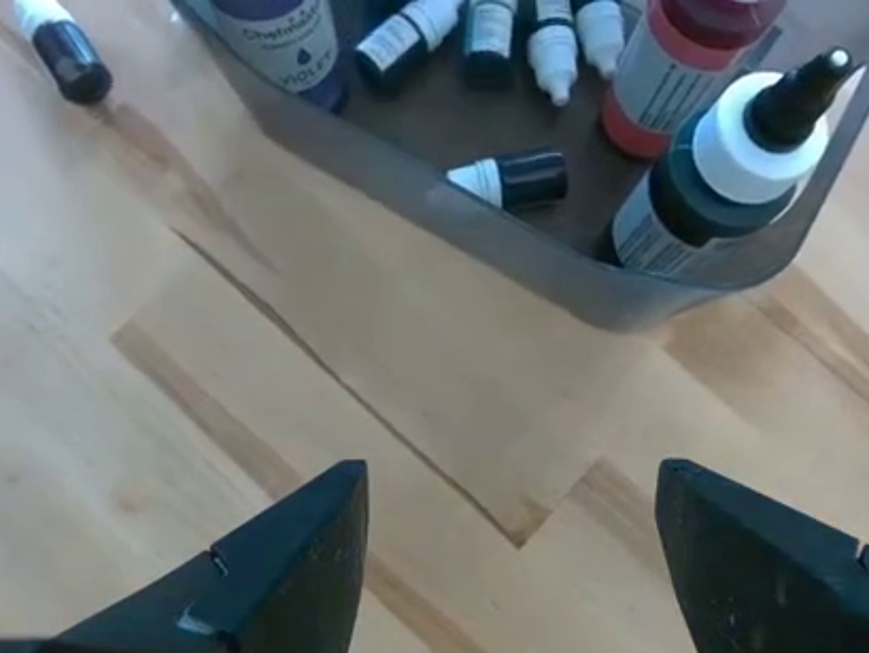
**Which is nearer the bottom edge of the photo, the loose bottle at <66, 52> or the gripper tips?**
the gripper tips

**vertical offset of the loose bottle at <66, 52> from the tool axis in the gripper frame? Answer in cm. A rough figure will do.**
up: 8 cm

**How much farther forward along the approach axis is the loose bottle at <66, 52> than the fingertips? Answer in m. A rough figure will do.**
0.18 m

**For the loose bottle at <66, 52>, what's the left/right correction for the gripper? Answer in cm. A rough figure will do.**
left: 16 cm

